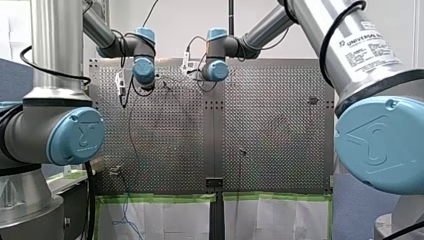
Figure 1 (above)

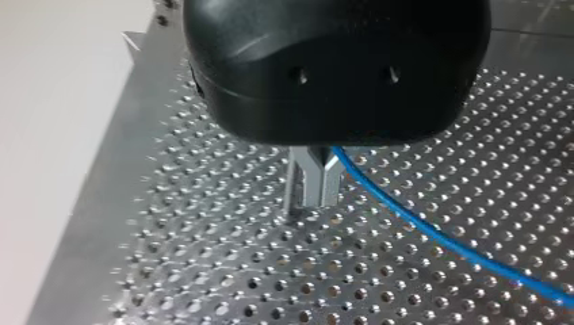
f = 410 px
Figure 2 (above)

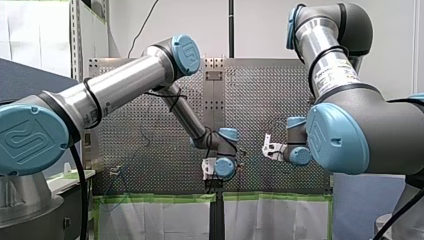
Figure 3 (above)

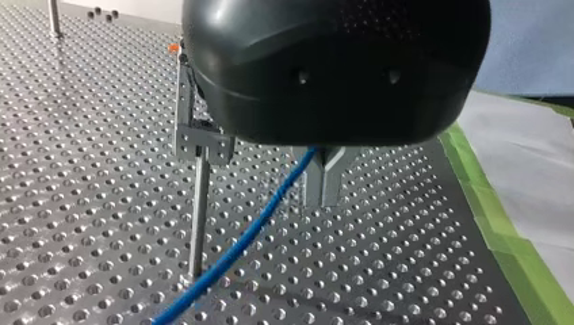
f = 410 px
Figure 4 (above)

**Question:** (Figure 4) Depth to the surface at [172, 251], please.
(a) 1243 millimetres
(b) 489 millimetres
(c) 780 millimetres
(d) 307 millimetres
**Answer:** (d) 307 millimetres

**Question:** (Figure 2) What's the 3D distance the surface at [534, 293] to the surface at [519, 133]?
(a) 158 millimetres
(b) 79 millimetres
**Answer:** (a) 158 millimetres

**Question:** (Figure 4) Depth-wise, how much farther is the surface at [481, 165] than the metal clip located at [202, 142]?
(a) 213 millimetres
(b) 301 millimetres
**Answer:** (b) 301 millimetres

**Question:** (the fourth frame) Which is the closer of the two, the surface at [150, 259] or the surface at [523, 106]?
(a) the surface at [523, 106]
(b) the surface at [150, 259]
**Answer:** (b) the surface at [150, 259]

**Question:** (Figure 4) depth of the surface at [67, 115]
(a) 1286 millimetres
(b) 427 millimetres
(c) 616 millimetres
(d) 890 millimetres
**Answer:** (b) 427 millimetres

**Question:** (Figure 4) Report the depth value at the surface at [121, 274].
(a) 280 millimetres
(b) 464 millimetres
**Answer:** (a) 280 millimetres

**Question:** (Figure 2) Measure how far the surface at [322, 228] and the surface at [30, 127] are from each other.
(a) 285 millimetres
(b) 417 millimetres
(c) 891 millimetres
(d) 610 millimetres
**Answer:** (a) 285 millimetres

